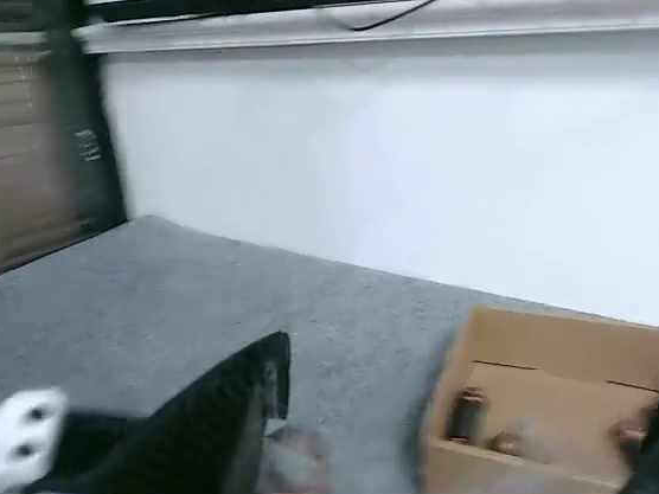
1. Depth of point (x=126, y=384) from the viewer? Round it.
About 44 cm
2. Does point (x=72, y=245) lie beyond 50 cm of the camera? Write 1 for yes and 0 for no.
1
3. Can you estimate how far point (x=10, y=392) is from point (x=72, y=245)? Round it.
About 33 cm
